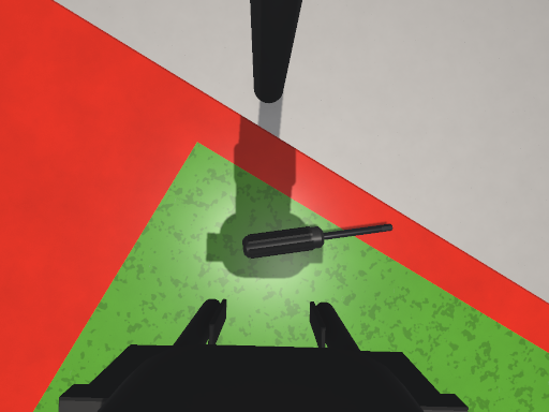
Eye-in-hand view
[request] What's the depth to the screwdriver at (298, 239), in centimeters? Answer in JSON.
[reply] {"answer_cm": 24.4}
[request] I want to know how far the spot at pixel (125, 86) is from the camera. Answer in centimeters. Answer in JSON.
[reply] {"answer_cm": 25.6}
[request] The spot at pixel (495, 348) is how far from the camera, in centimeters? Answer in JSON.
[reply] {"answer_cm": 27.3}
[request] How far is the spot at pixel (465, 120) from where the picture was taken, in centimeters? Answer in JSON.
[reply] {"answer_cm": 91.3}
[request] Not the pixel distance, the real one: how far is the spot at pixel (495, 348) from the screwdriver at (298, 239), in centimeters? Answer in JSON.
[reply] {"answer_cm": 21.8}
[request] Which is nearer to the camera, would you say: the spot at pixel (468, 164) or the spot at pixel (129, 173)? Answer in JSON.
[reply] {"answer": "spot at pixel (129, 173)"}
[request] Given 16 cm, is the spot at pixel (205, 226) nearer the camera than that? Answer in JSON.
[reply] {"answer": false}
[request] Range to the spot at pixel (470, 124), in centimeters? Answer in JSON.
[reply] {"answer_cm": 91.3}
